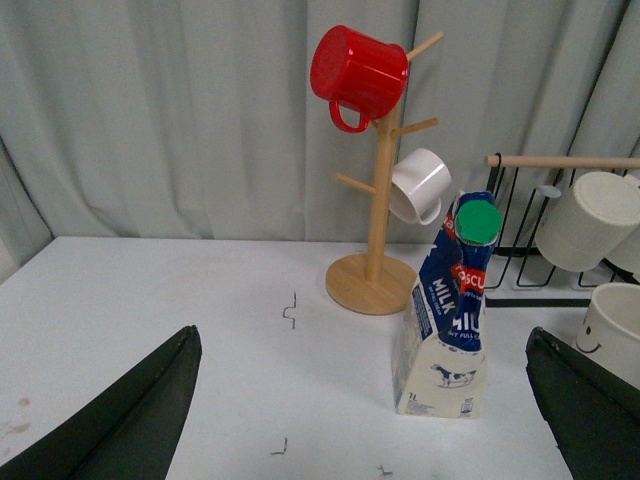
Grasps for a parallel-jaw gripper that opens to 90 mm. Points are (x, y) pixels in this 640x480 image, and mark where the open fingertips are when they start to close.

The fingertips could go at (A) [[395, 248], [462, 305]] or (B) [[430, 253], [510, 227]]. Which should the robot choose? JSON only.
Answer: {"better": "B", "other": "misses"}

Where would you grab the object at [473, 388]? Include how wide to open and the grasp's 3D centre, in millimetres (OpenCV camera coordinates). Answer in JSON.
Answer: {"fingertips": [[418, 243], [513, 226]], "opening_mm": 85, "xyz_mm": [112, -9, 301]}

